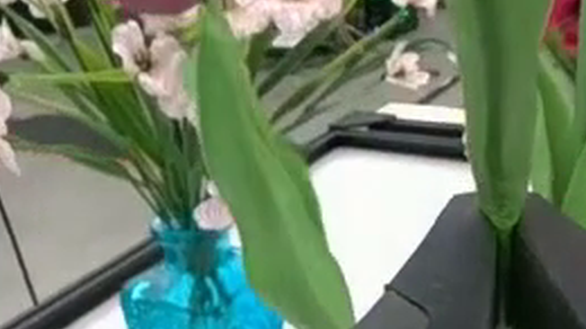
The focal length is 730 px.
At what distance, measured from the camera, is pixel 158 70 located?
0.312m

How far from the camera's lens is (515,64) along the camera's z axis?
0.089 meters

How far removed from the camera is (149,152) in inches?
14.91

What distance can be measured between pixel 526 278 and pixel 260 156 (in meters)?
0.090

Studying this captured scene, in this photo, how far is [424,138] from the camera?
33.63 inches

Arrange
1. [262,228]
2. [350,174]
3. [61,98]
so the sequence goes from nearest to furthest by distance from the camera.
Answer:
1. [262,228]
2. [61,98]
3. [350,174]

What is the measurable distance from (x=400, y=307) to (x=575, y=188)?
0.402 ft

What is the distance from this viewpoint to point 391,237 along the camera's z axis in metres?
0.664

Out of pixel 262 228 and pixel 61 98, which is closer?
pixel 262 228

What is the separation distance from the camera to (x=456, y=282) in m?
0.073

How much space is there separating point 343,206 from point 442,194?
10.1 centimetres

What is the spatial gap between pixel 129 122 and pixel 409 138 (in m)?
0.536

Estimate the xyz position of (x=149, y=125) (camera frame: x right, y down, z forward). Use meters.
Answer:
(-0.067, -0.020, 0.371)

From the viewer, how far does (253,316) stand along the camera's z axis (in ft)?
1.434

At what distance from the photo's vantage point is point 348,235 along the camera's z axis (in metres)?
0.674

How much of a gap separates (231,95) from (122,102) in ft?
0.721

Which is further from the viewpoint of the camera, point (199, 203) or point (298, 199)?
point (199, 203)

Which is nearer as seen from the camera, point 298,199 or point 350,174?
point 298,199

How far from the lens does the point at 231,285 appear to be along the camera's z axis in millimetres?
430

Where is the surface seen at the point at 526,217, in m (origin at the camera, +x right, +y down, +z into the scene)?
(0.029, 0.007, 0.089)

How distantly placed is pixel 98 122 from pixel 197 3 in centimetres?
19.2

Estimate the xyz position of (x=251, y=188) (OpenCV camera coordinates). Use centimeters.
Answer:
(-0.8, 0.5, 16.4)

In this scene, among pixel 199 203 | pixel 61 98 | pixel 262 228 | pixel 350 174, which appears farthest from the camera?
pixel 350 174
